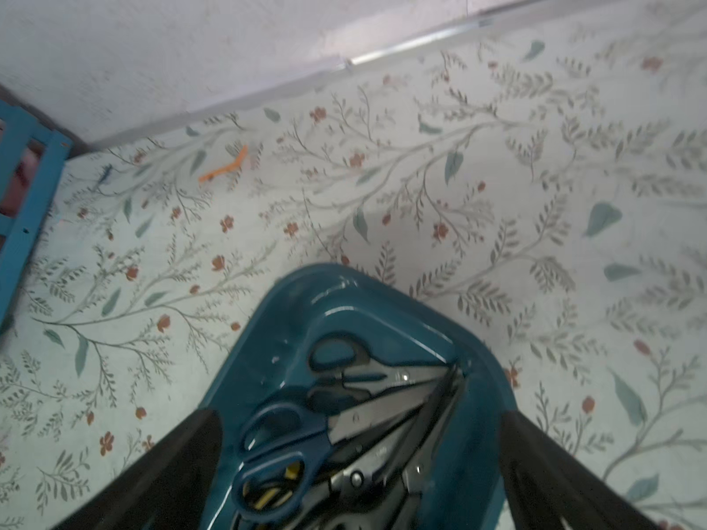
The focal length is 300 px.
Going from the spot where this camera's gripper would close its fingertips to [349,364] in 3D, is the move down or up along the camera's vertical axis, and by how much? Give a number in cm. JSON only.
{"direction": "down", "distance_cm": 2.4}

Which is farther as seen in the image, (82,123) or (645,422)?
(82,123)

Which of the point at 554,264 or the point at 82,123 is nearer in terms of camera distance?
the point at 554,264

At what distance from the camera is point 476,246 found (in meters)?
0.241

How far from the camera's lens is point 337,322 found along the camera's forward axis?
25.0 cm

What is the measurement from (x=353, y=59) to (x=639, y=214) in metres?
0.316

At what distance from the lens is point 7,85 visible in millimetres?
363

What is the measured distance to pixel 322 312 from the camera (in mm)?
254

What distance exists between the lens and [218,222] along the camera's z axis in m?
0.313

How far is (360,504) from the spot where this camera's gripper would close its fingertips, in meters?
0.139

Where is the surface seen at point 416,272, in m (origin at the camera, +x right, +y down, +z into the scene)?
(0.053, 0.006, 0.247)

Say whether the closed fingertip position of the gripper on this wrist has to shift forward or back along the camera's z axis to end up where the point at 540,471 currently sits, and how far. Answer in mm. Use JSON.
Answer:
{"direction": "back", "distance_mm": 19}

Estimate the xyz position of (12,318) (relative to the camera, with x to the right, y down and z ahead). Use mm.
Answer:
(-396, 58, 346)

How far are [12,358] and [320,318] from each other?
360mm

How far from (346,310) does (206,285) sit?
147 mm

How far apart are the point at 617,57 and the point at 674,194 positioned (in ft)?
0.423

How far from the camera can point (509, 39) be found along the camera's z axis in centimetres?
29.0

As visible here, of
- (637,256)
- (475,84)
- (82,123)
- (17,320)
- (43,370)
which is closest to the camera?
(637,256)

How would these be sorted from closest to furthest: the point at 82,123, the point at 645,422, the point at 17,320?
the point at 645,422 → the point at 17,320 → the point at 82,123

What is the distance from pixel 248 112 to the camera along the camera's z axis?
1.145 feet

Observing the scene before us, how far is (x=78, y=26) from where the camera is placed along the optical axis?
1.037 ft

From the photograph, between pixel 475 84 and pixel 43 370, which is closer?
pixel 475 84

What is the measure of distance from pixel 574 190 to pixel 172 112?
47.5 centimetres

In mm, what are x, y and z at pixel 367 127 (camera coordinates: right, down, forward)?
(14, -131, 301)

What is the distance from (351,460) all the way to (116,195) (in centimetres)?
38.7

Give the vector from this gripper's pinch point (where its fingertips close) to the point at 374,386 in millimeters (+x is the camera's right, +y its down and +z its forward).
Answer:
(15, 37, 133)

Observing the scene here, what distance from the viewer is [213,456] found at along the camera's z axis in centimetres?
9.6
